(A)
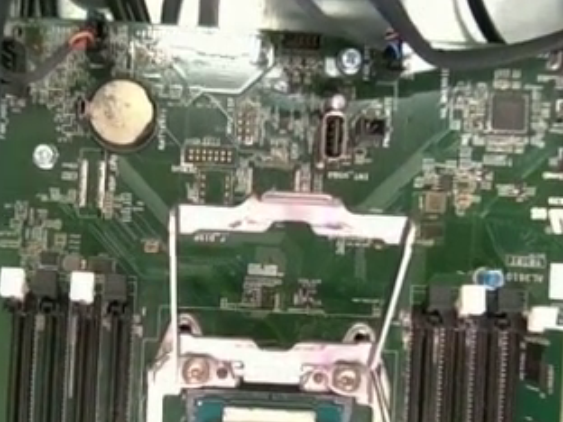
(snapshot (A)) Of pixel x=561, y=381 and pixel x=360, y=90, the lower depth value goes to pixel x=561, y=381.
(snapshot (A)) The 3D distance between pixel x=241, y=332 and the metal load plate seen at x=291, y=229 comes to 1.4 inches.
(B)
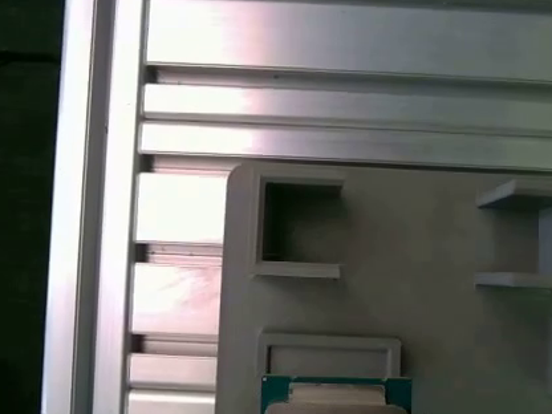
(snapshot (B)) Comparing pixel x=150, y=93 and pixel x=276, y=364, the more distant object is pixel x=150, y=93.
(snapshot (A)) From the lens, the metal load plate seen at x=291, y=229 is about 8.9 inches away.
